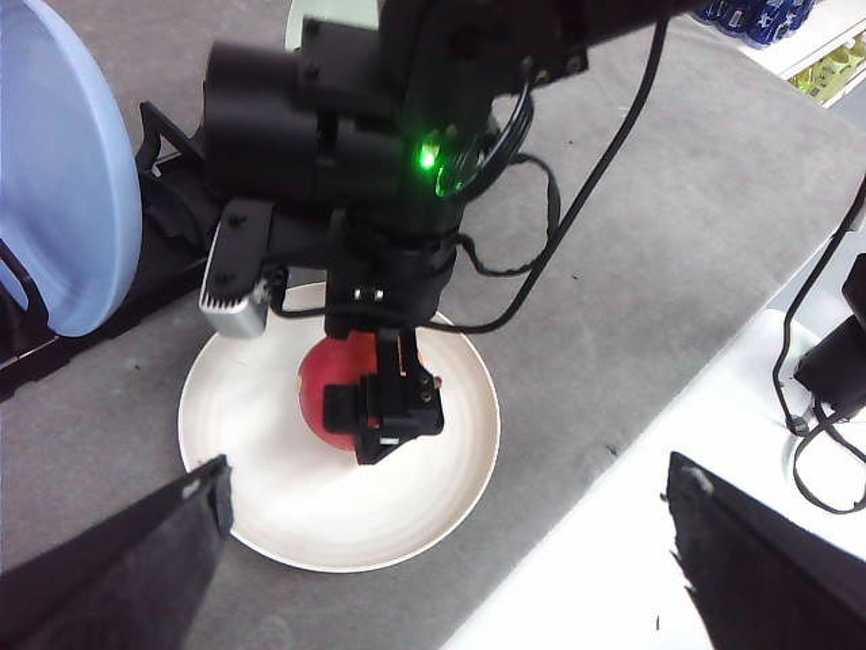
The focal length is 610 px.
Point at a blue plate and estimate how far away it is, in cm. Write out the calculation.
Position in the image: (71, 199)
Edges: (70, 30), (70, 335)
Size in pixels = 335 − 30 = 305 px
Real size ≈ 17.7 cm
Distance from the camera = focal length × real size / size in pixels = 610 × 17.7 / 305 = 35.4 cm
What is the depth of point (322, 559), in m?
0.352
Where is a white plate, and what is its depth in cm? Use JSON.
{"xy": [314, 511], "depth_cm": 37.4}
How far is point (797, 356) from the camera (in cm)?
53.9
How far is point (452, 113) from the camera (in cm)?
22.2
